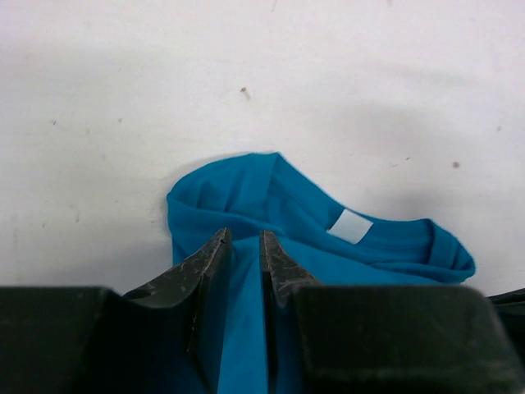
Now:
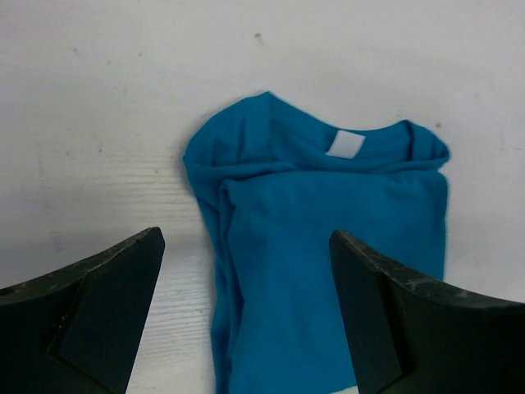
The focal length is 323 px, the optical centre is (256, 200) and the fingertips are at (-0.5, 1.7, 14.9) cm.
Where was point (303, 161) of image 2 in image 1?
[297, 231]
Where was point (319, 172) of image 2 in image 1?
[312, 248]
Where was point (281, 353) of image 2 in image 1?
out of view
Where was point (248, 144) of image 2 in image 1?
[241, 196]
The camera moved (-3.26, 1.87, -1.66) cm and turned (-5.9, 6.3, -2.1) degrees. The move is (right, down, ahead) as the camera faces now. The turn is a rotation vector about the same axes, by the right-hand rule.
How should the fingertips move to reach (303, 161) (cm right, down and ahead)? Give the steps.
In image 1: (297, 231)
Lens distortion: small
Without the rotation = (297, 231) rotated by (5.9, -6.3, 2.1) degrees = (261, 198)
Shift in x = 261 - 303 = -42 px
Pixels from centre = 261 - 256 = 5 px
Depth = (focal length * move right - pixels from centre * move ahead) / shift = (323 * (-3.26) - 5 * (-1.66)) / (-42) = (-1052.98 - (-8.3)) / (-42) = -1044.68 / (-42) = 24.9 cm
Right of the camera = (x - centre x) * depth / focal length = (303 - 256) * 24.9 / 323 = 3.6 cm
Down from the camera = (y - centre y) * depth / focal length = (161 - 200) * 24.9 / 323 = -3.0 cm
From the fingertips = (right, down, depth) - fingertips = (3.6, -3.0, 24.9) - (-0.5, 1.7, 14.9) = (4.1, -4.7, 10.0) cm
If I closed now, would that point be between the fingertips? no
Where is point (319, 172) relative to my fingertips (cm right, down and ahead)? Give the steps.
In image 1: (312, 248)
Lens distortion: small
Without the rotation = (312, 248) rotated by (5.9, -6.3, 2.1) degrees = (274, 215)
Shift in x = 274 - 319 = -45 px
Pixels from centre = 274 - 256 = 18 px
Depth = (focal length * move right - pixels from centre * move ahead) / shift = (323 * (-3.26) - 18 * (-1.66)) / (-45) = (-1052.98 - (-29.88)) / (-45) = -1023.1 / (-45) = 22.7 cm
Right of the camera = (x - centre x) * depth / focal length = (319 - 256) * 22.7 / 323 = 4.4 cm
Down from the camera = (y - centre y) * depth / focal length = (172 - 200) * 22.7 / 323 = -2.0 cm
From the fingertips = (right, down, depth) - fingertips = (4.4, -2.0, 22.7) - (-0.5, 1.7, 14.9) = (4.9, -3.7, 7.8) cm
If I closed now, would that point be between the fingertips? no
